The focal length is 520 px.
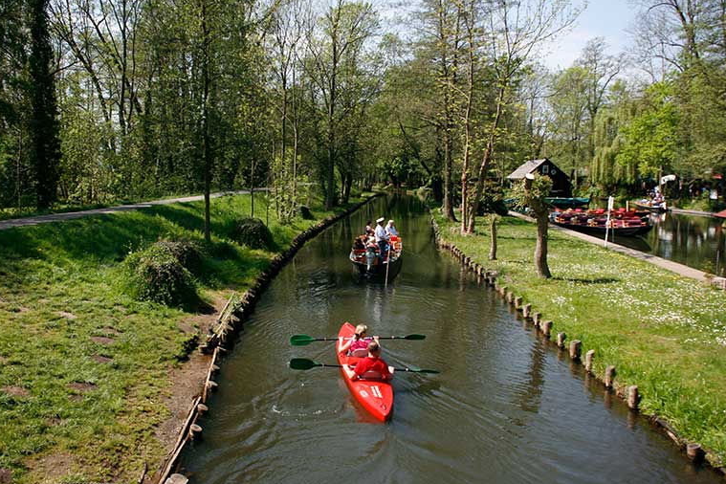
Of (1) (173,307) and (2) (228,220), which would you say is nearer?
(1) (173,307)

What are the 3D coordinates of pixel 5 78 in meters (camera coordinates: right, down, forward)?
(-14.17, -6.46, 20.25)

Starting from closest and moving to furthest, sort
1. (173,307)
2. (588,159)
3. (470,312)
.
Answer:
(173,307) < (470,312) < (588,159)

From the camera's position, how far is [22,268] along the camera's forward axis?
12.8 metres

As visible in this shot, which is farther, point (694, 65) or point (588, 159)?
point (588, 159)

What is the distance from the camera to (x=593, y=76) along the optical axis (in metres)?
65.4

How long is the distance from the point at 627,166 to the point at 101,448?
60206mm

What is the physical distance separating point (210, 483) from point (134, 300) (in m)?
6.92

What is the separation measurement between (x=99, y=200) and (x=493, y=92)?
86.1ft

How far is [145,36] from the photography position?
30627mm

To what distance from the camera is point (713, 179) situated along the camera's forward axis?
162 feet

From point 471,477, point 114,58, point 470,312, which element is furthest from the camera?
point 114,58

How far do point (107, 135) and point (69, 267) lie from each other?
52.3 ft

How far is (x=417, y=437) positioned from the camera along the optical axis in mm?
9350

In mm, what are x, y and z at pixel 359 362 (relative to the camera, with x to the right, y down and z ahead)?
(-83, 2574, 11097)

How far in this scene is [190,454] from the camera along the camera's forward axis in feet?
27.8

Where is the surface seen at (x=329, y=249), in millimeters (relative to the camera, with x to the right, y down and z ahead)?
(-1903, 405, 29288)

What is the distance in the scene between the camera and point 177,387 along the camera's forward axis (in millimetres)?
10172

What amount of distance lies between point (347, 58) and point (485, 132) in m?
16.7

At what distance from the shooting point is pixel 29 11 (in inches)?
818

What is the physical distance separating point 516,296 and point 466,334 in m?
3.49

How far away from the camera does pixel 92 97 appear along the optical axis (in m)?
35.2

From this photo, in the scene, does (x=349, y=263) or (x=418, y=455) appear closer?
(x=418, y=455)
